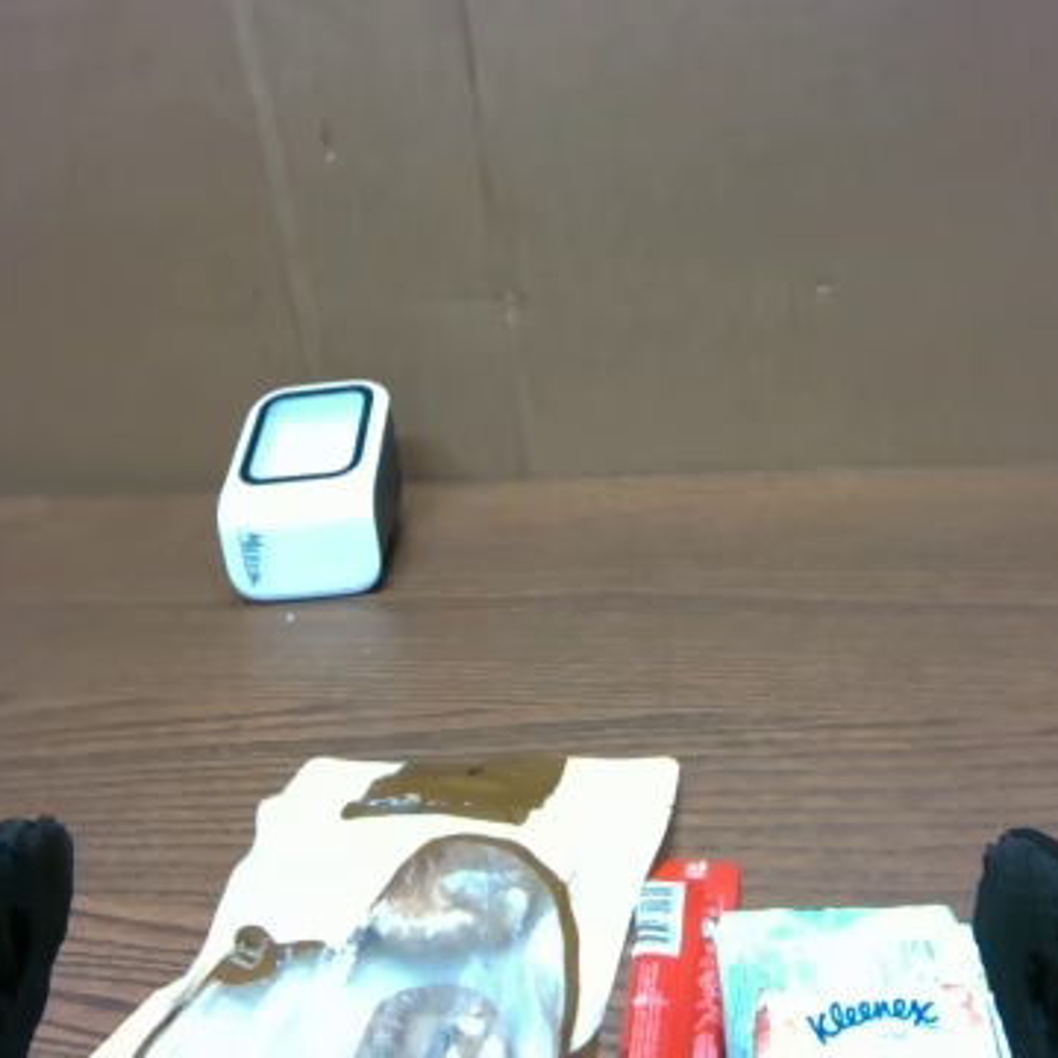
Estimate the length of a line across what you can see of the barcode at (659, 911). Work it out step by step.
True size ≈ 2.3 cm
Opposite edges: (656, 952), (662, 882)
Apparent size = √((662 - 656)² + (952 - 882)²) = 70 px
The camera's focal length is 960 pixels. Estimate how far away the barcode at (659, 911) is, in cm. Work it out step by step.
Distance = focal length × true size / apparent size = 960 × 2.3 / 70 = 31.5 cm
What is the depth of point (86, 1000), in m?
0.31
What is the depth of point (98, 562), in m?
0.62
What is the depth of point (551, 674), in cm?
44.5
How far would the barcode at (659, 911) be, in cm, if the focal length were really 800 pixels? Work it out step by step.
Distance = focal length × true size / apparent size = 800 × 2.3 / 70 = 26.3 cm
